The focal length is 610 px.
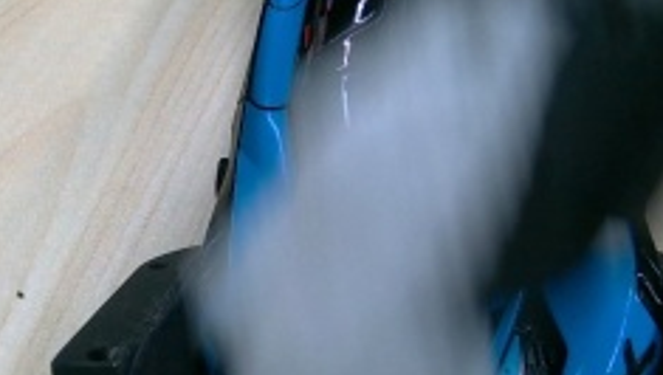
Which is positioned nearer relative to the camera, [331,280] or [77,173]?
[331,280]

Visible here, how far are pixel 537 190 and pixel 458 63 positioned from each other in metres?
0.021

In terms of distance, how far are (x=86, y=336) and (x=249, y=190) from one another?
28 millimetres

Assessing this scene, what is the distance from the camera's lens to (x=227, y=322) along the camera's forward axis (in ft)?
0.255

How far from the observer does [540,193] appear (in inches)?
3.09

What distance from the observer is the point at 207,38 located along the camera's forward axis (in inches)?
5.64

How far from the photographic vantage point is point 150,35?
145mm

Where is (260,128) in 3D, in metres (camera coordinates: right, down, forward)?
(-0.010, -0.008, 0.088)

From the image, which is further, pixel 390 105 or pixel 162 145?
pixel 162 145

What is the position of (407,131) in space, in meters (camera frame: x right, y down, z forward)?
(0.010, -0.007, 0.083)

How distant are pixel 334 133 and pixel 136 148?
0.059 meters

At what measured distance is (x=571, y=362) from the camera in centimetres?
7.0

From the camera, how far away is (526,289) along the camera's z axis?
7.4cm

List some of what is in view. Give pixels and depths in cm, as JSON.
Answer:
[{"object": "glossy blue toy car", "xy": [588, 328], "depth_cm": 7.1}]

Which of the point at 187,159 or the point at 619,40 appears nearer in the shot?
the point at 619,40

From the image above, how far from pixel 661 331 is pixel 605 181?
21 mm

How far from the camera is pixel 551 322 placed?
0.072 m

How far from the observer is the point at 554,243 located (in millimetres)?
76
